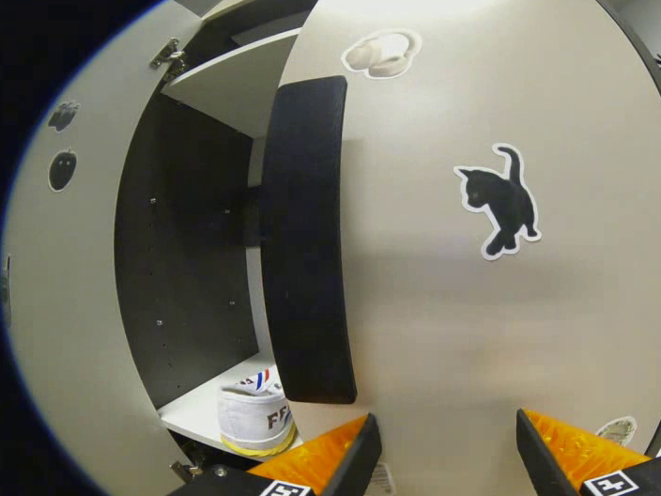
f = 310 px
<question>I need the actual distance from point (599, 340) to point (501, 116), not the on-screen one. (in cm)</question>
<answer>roughly 13.8 cm</answer>
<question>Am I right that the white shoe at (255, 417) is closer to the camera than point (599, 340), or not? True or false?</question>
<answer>false</answer>
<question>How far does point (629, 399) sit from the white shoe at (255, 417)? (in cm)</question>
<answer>Somewhere around 25.4 cm.</answer>
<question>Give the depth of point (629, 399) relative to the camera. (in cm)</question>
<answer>I'd estimate 8.3 cm.</answer>
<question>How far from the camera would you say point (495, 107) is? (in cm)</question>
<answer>The depth is 11.5 cm.</answer>
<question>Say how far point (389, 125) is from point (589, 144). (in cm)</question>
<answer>Roughly 10.1 cm.</answer>
